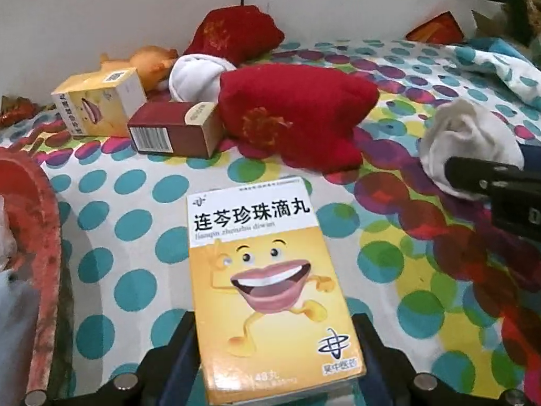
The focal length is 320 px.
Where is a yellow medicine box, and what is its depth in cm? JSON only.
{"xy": [273, 290], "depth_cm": 10.4}
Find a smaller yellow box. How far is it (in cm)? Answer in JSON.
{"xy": [97, 101], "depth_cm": 20.8}
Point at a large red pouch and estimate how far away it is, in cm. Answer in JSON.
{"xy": [302, 117], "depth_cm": 16.9}
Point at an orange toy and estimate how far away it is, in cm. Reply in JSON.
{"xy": [152, 62], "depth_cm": 24.9}
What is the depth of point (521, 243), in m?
0.153
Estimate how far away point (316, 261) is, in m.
0.111
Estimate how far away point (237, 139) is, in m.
0.219
